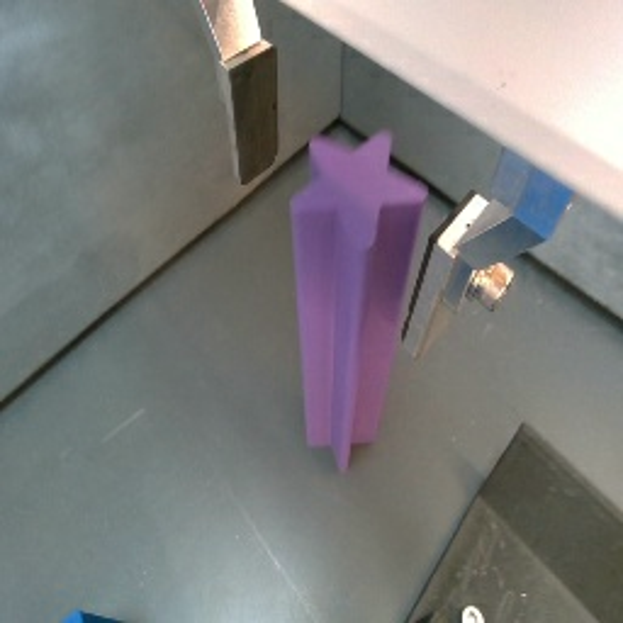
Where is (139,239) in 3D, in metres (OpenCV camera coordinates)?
(-0.129, -0.044, 0.297)

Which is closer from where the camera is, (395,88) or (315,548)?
(315,548)

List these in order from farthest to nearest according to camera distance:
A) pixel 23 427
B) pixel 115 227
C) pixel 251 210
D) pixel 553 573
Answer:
pixel 251 210 > pixel 115 227 > pixel 23 427 > pixel 553 573

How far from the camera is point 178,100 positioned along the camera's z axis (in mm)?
306

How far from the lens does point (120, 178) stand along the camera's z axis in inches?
11.30

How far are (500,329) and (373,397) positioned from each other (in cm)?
13.4

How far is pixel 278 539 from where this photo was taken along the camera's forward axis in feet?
0.716

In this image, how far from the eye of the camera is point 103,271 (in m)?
0.285

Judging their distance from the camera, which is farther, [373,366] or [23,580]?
[23,580]

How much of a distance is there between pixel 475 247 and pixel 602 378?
8.67 inches

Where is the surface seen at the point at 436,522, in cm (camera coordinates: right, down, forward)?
(7.7, 9.0, 21.9)

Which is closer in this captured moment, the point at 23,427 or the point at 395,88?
the point at 23,427

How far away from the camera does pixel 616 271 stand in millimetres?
263

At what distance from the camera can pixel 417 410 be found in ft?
0.820

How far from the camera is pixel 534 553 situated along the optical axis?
0.202m

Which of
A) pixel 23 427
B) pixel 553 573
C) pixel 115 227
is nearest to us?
pixel 553 573

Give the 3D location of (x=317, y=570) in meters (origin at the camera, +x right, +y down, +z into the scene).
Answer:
(0.007, 0.107, 0.210)

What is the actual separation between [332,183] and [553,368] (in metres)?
0.217

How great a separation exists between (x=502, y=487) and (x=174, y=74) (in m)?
0.319

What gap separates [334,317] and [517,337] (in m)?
0.180

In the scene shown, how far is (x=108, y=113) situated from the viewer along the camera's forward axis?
0.920ft

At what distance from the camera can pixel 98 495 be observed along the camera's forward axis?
233 mm

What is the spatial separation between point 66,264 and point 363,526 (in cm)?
24.4
